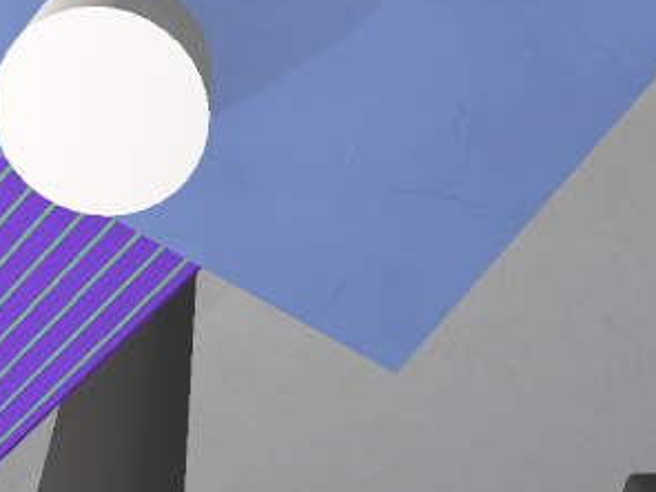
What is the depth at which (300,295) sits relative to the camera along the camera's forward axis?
27.9cm

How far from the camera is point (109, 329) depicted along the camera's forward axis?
0.914ft

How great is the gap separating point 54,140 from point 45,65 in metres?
0.018

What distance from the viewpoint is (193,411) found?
45.15 inches

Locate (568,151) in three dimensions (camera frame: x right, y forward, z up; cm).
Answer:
(6.6, 26.7, 2.6)

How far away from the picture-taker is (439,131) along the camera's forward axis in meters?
0.260

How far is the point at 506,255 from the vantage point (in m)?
1.088

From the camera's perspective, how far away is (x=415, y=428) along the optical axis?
1191 millimetres

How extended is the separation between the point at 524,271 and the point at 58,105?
3.085ft

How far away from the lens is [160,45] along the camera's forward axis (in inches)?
7.97

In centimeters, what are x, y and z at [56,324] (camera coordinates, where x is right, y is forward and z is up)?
(-8.5, 27.6, -2.4)

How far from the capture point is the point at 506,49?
252mm
